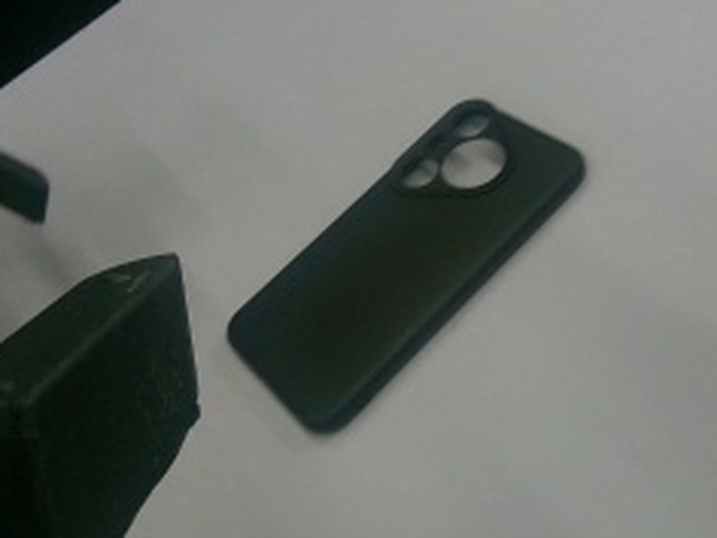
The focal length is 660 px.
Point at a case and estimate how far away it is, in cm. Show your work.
Location: (411, 281)
Edges: (271, 389), (531, 129)
Span in pixels = sqrt((531 - 271)^2 + (389 - 129)^2) = 368 px
True span ≈ 16.1 cm
Distance from the camera = focal length * true span / span in pixels = 660 * 16.1 / 368 = 28.9 cm
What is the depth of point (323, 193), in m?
0.329
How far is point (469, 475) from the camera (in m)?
0.235
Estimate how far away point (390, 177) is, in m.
0.309
